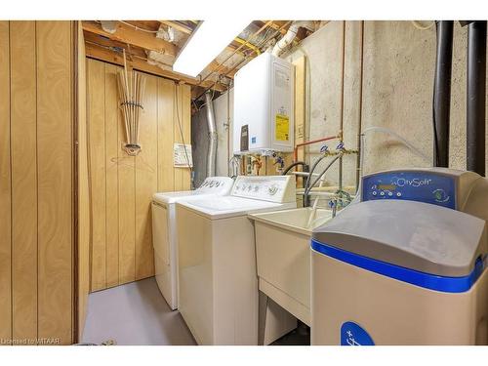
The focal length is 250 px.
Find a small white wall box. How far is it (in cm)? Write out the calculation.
Location: (264, 106)
Endpoints: (260, 152), (268, 53)
Span in pixels = √((268 − 260)² + (152 − 53)²) = 99 px
Actual span ≈ 70.2 cm
Depth = focal length × actual span / span in pixels = 250 × 70.2 / 99 = 177.3 cm
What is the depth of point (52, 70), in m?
1.318
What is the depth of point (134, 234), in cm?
232.9
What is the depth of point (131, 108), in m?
2.217
